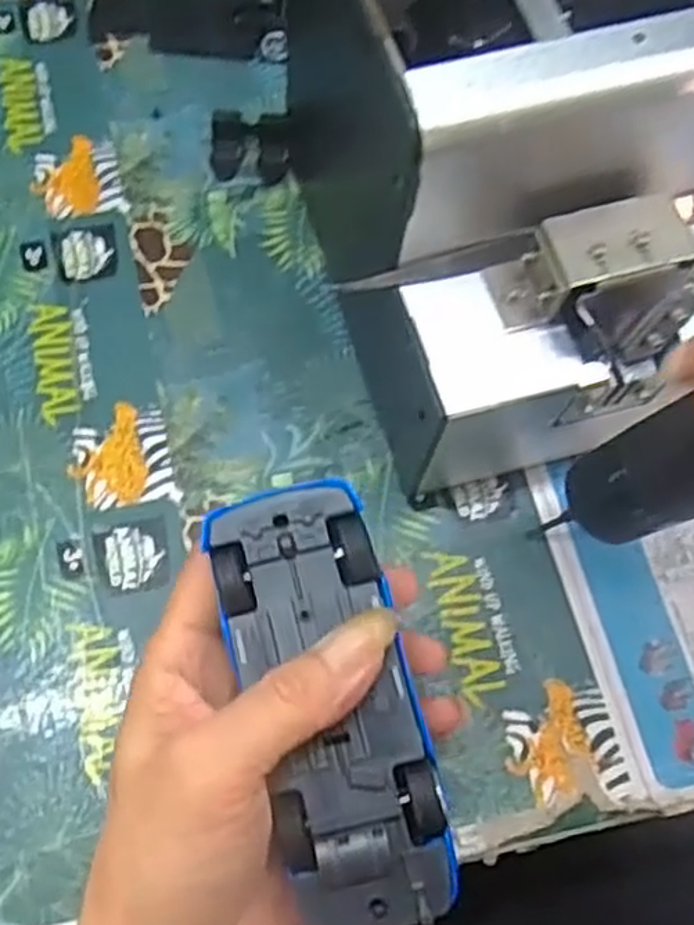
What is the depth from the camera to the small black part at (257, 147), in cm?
40.7
